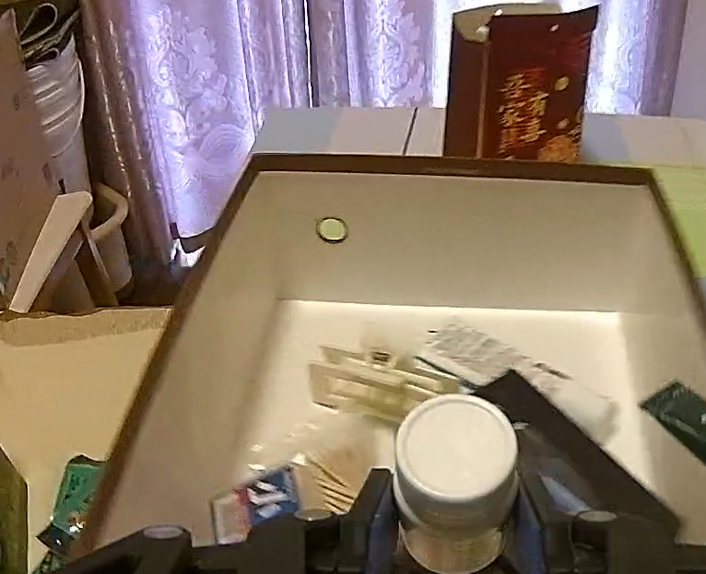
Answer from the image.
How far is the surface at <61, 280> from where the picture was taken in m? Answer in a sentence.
I'd estimate 1.284 m.
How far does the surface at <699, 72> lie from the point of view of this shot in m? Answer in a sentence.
That's 1.290 m.
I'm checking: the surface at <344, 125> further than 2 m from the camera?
no
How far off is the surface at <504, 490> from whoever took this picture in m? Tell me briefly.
0.118 m, roughly.
